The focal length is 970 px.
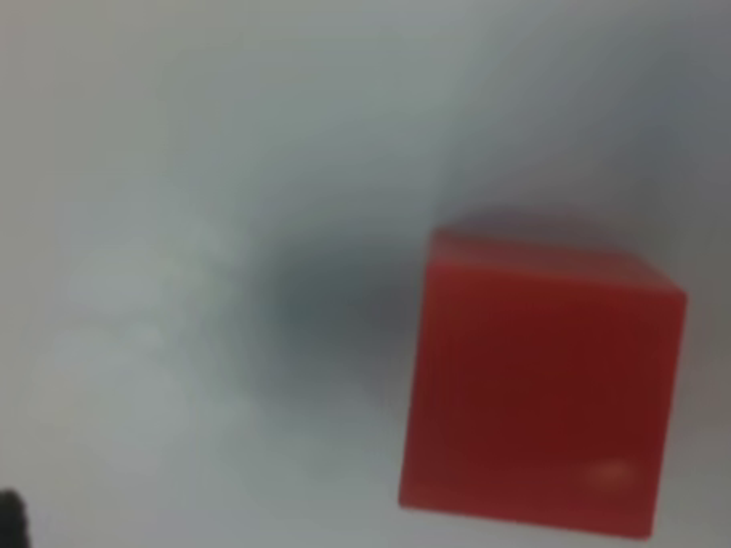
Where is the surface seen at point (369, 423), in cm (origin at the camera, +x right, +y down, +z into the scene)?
(0.1, 2.8, 18.4)

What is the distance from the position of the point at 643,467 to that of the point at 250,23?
103mm

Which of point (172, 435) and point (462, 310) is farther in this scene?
point (172, 435)

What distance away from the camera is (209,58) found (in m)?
0.180

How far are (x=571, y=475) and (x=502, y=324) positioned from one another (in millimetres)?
24

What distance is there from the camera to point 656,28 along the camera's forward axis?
174 mm

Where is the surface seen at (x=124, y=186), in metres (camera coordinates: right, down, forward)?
(-0.045, -0.016, 0.183)

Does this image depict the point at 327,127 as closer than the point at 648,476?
No

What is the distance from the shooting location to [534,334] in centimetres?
14.3

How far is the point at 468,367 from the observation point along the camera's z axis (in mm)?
144

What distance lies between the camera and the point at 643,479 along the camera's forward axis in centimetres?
14.2

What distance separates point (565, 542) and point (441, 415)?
0.055m

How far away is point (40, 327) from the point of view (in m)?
0.187

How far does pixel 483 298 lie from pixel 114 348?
0.258 ft

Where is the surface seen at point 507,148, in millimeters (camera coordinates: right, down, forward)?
(26, -23, 177)

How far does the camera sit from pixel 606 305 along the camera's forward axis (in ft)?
0.465

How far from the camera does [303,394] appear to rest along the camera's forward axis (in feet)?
0.604

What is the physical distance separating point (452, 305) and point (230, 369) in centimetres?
5.8

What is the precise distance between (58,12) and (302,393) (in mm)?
84

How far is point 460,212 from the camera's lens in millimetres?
179
